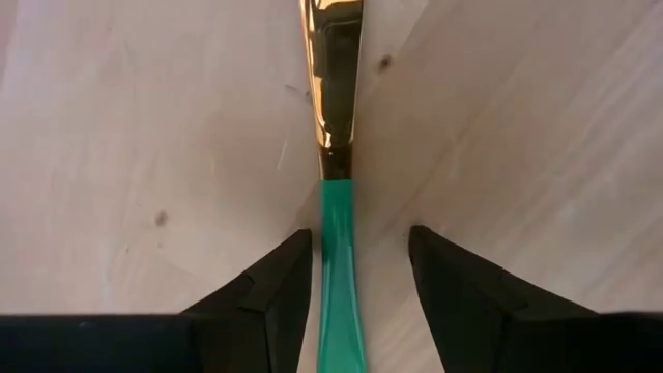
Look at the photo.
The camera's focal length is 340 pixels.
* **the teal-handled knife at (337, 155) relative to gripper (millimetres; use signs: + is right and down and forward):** -9, -35, -18
